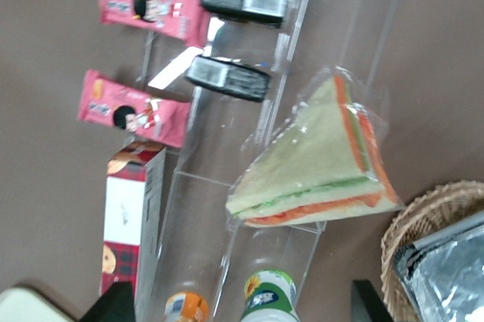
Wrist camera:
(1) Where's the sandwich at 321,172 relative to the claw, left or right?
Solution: Right, I think.
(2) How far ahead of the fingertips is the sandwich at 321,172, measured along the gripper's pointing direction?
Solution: Roughly 9.3 cm ahead of the tips.
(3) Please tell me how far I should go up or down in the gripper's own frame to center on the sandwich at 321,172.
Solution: Move 3.1 cm up.
